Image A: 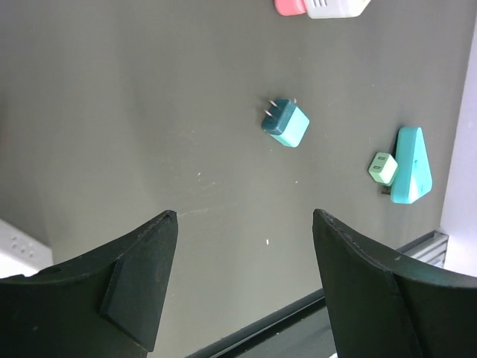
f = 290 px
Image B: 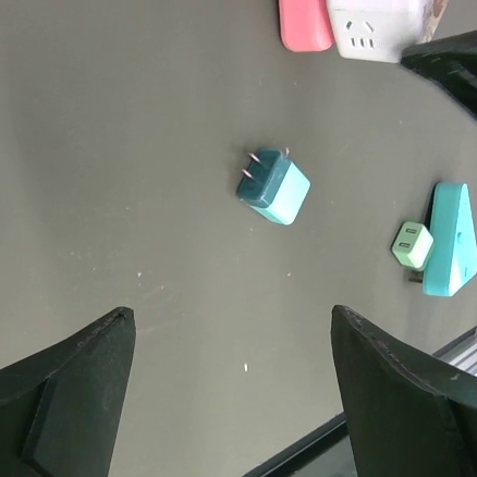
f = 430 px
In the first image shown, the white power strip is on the left.
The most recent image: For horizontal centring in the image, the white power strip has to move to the left.
